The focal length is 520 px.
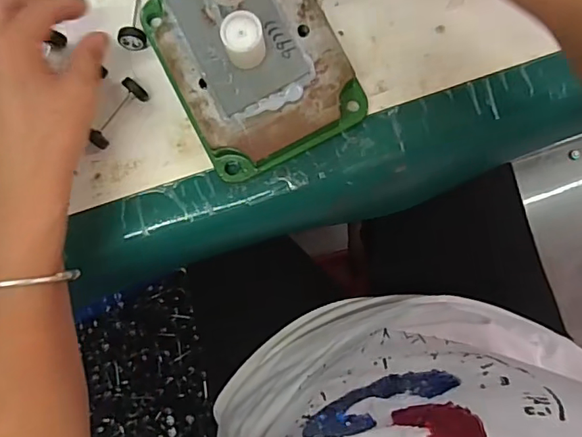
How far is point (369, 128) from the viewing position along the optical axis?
0.38 m

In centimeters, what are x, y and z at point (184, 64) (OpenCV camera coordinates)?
(-7.3, -10.5, 35.2)

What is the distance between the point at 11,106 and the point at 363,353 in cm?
29.6

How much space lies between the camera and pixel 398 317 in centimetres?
46.8

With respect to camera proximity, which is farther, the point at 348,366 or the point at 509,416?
the point at 348,366

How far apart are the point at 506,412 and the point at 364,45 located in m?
0.26

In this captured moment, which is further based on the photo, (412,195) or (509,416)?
(412,195)

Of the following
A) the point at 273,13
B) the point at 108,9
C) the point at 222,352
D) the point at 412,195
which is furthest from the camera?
the point at 222,352

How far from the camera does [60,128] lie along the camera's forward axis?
0.30 metres

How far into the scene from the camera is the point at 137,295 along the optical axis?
3.321 ft

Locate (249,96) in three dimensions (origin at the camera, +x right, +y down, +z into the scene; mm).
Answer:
(-27, -80, 341)

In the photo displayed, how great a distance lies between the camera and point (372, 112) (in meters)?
0.38

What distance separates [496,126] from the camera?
385mm

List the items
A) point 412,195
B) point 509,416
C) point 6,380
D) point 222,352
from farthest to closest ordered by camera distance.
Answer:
point 222,352 → point 412,195 → point 6,380 → point 509,416

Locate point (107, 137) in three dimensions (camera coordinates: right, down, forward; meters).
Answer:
(-0.137, -0.060, 0.382)

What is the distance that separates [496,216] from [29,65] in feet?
1.60

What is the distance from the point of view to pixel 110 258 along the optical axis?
385mm

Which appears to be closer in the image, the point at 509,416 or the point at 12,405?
the point at 509,416

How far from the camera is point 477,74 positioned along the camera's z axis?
37.2 cm

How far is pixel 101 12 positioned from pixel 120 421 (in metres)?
0.74

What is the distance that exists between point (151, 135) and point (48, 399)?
0.19 meters

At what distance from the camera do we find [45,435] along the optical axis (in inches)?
12.08

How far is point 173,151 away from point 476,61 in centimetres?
22.6
